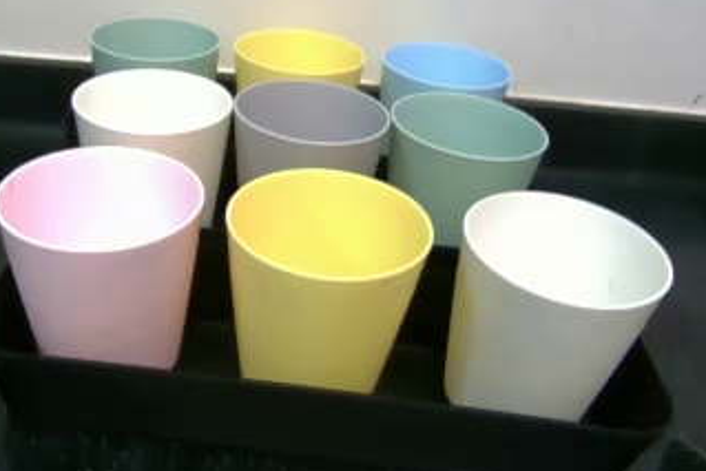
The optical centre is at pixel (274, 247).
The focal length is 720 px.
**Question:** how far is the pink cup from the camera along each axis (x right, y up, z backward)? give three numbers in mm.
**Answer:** (-71, 19, -295)

